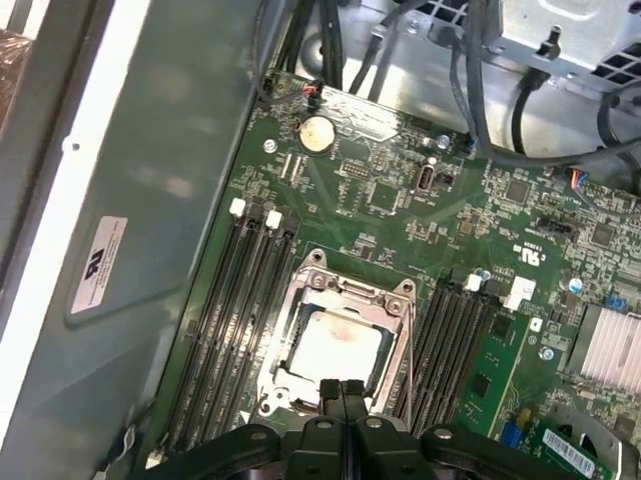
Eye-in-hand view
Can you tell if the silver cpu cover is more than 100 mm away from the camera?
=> yes
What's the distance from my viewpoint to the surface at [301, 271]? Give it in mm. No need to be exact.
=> 229
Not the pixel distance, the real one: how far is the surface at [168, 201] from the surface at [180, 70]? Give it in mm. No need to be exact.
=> 51
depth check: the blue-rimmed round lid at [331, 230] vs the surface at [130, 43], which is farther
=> no blue-rimmed round lid visible
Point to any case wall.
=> [121, 200]
